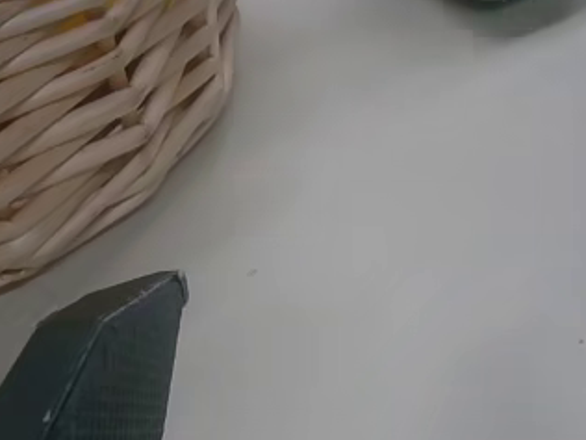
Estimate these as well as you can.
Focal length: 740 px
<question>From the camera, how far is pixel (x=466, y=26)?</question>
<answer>~0.245 m</answer>
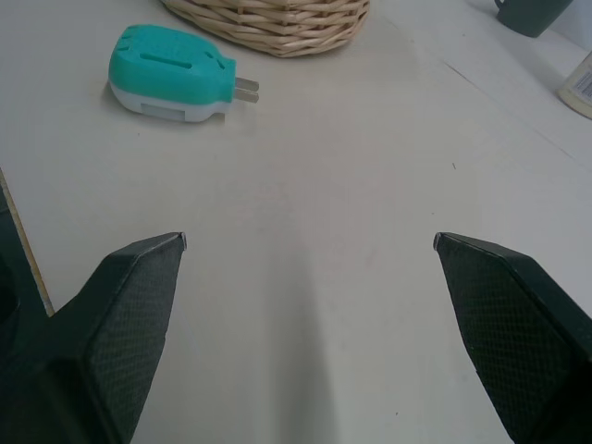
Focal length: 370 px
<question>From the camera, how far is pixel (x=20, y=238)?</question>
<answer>~0.148 m</answer>
